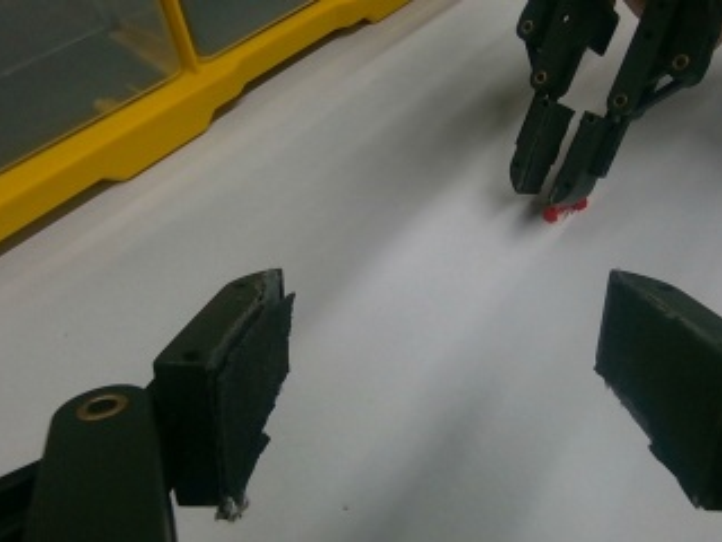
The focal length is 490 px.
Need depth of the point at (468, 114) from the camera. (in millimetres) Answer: around 269 mm
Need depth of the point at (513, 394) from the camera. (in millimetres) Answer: around 178 mm
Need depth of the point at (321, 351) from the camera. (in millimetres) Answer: around 192 mm
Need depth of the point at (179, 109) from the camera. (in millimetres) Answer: around 248 mm
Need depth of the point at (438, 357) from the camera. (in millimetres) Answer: around 188 mm
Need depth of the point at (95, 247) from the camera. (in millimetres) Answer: around 224 mm
